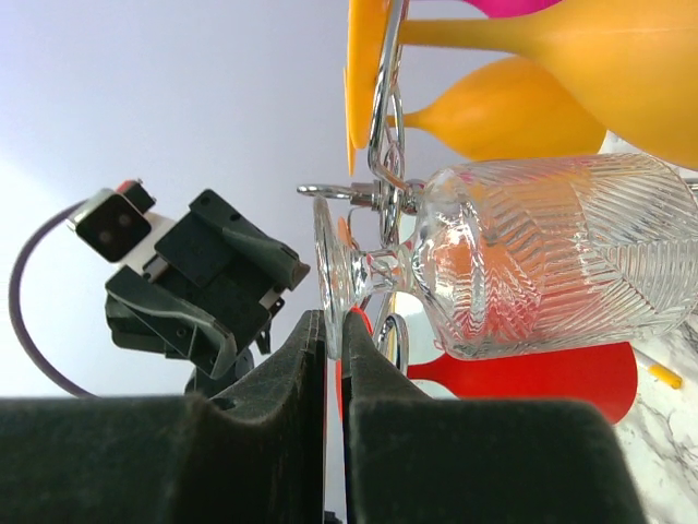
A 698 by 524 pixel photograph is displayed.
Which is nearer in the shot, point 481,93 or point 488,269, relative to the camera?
point 488,269

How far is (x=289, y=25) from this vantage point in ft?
2.062

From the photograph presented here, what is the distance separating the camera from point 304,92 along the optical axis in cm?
65.5

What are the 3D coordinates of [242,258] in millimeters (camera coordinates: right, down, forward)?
(-84, -5, 328)

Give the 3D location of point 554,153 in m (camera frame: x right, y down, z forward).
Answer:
(0.136, -0.075, 0.286)

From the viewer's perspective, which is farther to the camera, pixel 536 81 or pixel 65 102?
pixel 65 102

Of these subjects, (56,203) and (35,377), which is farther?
(35,377)

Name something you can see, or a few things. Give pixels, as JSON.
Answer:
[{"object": "clear wine glass", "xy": [545, 262]}]

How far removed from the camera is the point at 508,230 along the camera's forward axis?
0.122 metres

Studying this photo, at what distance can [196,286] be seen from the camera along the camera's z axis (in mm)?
314

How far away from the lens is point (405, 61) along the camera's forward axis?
0.651 m

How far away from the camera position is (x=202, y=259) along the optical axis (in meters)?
0.318

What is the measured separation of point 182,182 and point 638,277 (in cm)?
67.4

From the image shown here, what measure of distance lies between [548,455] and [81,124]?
792 millimetres

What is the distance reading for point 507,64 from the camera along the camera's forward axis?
0.916 feet

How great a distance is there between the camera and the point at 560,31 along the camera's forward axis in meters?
0.196

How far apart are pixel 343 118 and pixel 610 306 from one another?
1.958ft

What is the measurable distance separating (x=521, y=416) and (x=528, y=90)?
287 mm
